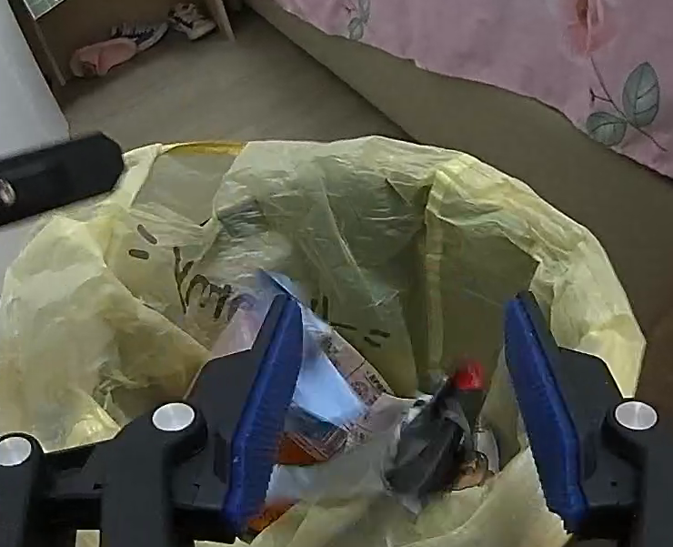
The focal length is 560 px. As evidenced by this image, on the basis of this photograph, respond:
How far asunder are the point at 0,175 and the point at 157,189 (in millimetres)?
138

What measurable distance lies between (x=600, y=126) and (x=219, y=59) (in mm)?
1267

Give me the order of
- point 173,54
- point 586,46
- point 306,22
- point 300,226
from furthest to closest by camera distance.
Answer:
point 173,54 → point 306,22 → point 586,46 → point 300,226

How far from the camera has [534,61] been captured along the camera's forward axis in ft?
1.870

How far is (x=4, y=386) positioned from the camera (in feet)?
0.703

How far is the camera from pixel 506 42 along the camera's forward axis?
0.595 meters

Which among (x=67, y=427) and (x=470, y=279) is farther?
(x=470, y=279)

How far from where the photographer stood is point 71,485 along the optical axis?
75 mm

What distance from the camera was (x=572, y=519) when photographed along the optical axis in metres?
0.068

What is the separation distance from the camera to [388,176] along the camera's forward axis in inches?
11.30

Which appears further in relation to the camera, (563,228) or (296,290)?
(296,290)

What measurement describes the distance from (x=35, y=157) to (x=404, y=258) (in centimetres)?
21.2

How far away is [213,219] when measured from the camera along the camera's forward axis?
0.288 metres

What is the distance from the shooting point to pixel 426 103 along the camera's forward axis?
865mm

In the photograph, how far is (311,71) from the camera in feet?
4.370

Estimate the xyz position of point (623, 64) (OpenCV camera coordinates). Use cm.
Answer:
(26.2, -18.5, 44.1)

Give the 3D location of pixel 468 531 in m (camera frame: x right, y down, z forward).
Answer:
(0.030, 0.065, 0.128)

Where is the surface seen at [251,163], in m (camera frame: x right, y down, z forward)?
(-0.047, -0.059, 0.302)

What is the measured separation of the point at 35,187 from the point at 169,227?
0.123m

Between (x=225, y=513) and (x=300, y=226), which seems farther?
(x=300, y=226)

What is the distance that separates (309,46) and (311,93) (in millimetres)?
112

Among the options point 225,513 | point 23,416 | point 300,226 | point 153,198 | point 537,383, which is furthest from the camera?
point 300,226

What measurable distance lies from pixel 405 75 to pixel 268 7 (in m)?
0.703
